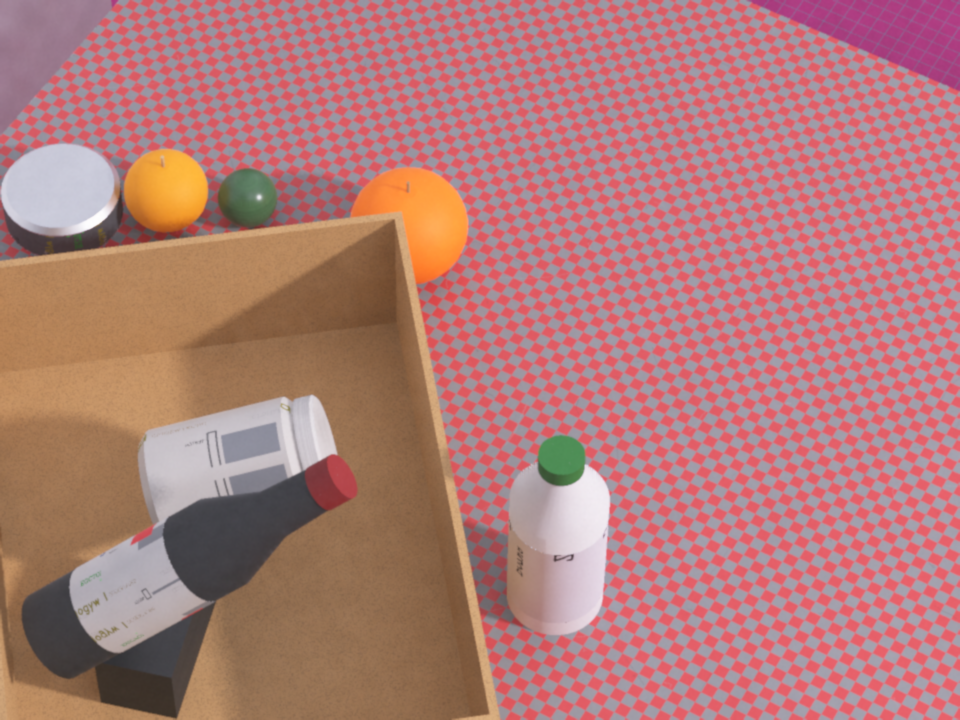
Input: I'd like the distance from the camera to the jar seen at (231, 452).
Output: 2.06 metres
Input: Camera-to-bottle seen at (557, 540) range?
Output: 2.04 metres
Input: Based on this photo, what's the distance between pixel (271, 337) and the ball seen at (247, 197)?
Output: 0.11 metres
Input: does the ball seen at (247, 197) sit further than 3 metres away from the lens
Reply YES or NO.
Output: NO
